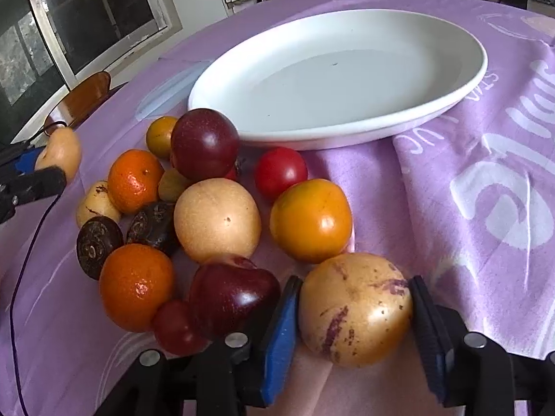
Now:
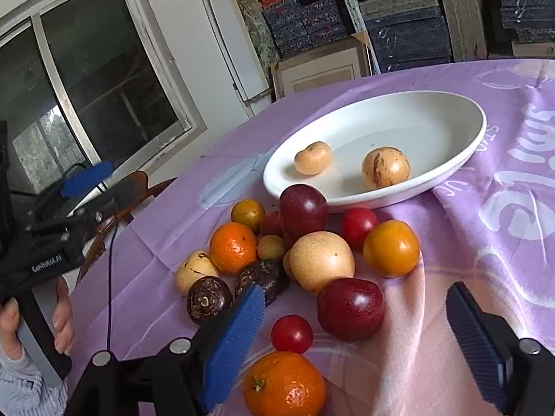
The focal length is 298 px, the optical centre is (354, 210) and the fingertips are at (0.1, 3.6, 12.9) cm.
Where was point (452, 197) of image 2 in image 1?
[417, 156]
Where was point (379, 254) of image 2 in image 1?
[288, 231]
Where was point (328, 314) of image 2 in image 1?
[199, 311]
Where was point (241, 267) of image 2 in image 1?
[137, 208]
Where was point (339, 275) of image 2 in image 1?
[229, 250]
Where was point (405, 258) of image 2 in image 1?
[325, 241]
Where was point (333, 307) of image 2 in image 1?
[206, 303]
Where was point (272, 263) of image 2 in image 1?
[167, 209]
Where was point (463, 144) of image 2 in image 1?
[449, 85]
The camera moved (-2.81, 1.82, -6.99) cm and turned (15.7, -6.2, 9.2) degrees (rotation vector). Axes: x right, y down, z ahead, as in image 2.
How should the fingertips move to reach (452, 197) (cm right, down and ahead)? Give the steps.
In image 1: (417, 156)
Lens distortion: small
Corrected for the turn = (417, 156) rotated by (-15.7, 6.2, -9.2) degrees = (447, 226)
Shift in y = 226 - 197 = 29 px
Pixels from centre = 226 - 210 = 16 px
Depth = (focal length * move down - pixels from centre * move ahead) / shift = (298 * 1.82 - 16 * (-6.99)) / 29 = (542.36 - (-111.84)) / 29 = 654.2 / 29 = 22.6 cm
Right of the camera: about 7.8 cm
Down from the camera: about -1.0 cm
From the fingertips = (right, down, depth) - fingertips = (7.8, -1.0, 22.6) - (0.1, 3.6, 12.9) = (7.7, -4.6, 9.7) cm
Would closing now pinch that exact spot? no
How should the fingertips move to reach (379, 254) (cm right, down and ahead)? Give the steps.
In image 1: (288, 231)
Lens distortion: small
Corrected for the turn = (288, 231) rotated by (-15.7, 6.2, -9.2) degrees = (329, 324)
Shift in y = 324 - 254 = 70 px
Pixels from centre = 324 - 210 = 114 px
Depth = (focal length * move down - pixels from centre * move ahead) / shift = (298 * 1.82 - 114 * (-6.99)) / 70 = (542.36 - (-796.86)) / 70 = 1339.22 / 70 = 19.1 cm
Right of the camera = (x - centre x) * depth / focal length = (379 - 354) * 19.1 / 298 = 1.6 cm
Down from the camera = (y - centre y) * depth / focal length = (254 - 210) * 19.1 / 298 = 2.8 cm
From the fingertips = (right, down, depth) - fingertips = (1.6, 2.8, 19.1) - (0.1, 3.6, 12.9) = (1.5, -0.8, 6.2) cm
Would closing now pinch that exact spot? no
